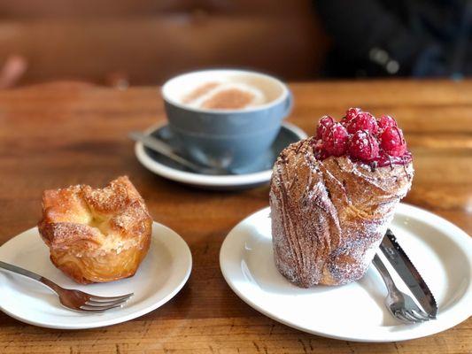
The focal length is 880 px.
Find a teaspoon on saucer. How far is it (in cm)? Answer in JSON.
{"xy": [174, 155], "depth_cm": 72.3}
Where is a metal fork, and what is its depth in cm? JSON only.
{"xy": [399, 298], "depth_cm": 55.2}
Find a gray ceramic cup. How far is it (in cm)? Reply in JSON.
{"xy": [226, 123], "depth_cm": 69.7}
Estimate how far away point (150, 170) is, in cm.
70.9
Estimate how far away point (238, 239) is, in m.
0.602
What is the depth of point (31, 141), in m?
0.784
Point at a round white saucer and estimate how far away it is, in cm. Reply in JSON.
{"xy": [216, 180], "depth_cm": 67.7}
